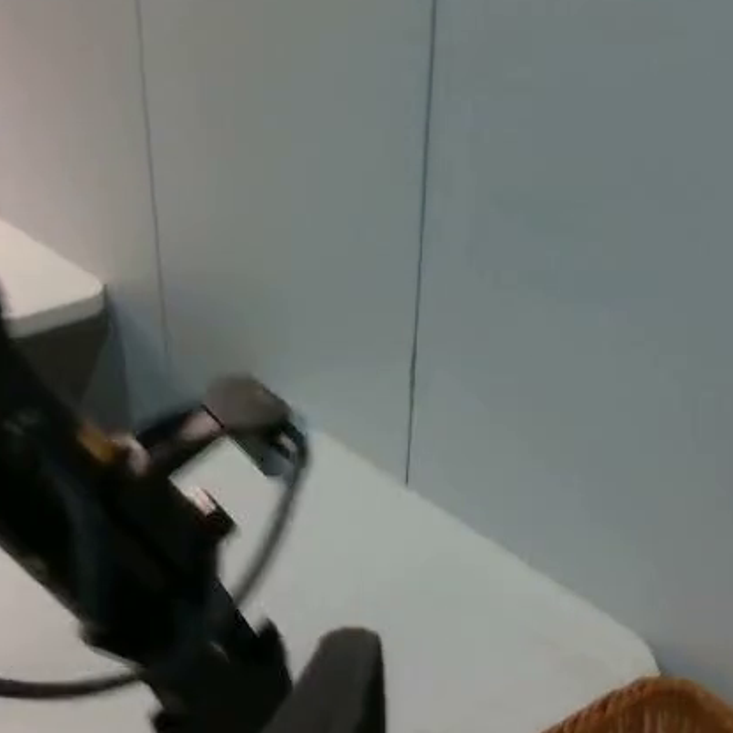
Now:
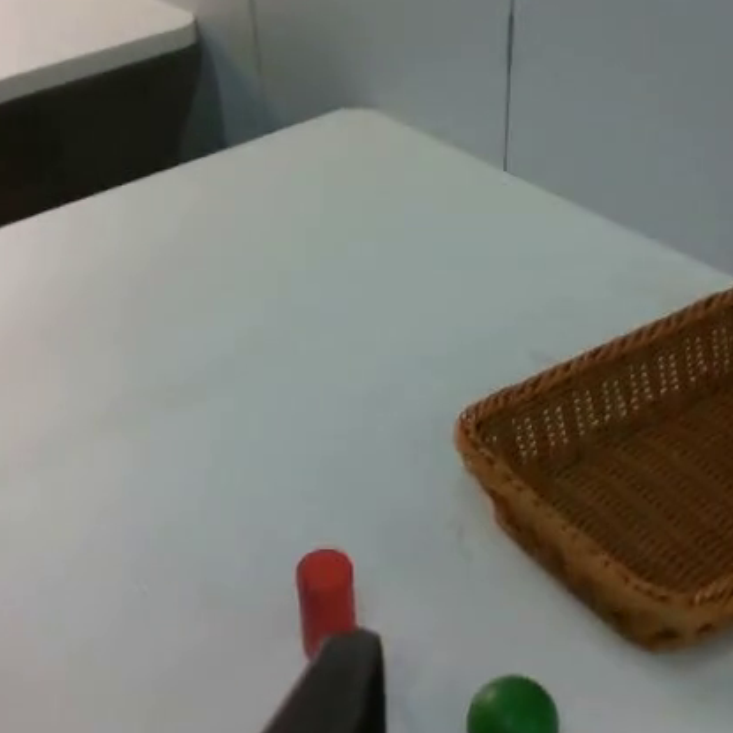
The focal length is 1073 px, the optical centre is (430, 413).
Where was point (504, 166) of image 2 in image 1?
[405, 479]
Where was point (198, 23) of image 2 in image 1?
[107, 290]
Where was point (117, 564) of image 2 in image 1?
out of view
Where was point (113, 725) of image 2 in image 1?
out of view
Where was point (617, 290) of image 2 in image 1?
[514, 648]
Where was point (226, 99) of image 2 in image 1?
[134, 364]
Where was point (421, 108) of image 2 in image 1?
[326, 412]
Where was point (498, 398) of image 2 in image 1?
out of view
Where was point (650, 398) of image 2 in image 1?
out of view
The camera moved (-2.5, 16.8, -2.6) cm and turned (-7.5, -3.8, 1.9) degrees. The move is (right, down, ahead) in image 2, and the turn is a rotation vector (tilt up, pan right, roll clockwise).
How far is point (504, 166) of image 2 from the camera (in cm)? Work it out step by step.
In image 1: (405, 479)
Lens distortion: small
Without the rotation = (405, 479) rotated by (7.5, 3.8, -1.9) degrees = (476, 338)
Shift in y = 338 - 166 = 172 px
Pixels from centre = 338 - 413 = -75 px
Depth = (focal length * move down - pixels from centre * move ahead) / shift = (1073 * 16.8 - (-75) * (-2.6)) / 172 = (18026.4 - 195) / 172 = 17831.4 / 172 = 103.7 cm
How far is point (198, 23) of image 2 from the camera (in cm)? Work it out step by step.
In image 1: (107, 290)
Lens distortion: small
Without the rotation = (107, 290) rotated by (7.5, 3.8, -1.9) degrees = (171, 158)
Shift in y = 158 - 23 = 135 px
Pixels from centre = 158 - 413 = -255 px
Depth = (focal length * move down - pixels from centre * move ahead) / shift = (1073 * 16.8 - (-255) * (-2.6)) / 135 = (18026.4 - 663) / 135 = 17363.4 / 135 = 128.6 cm
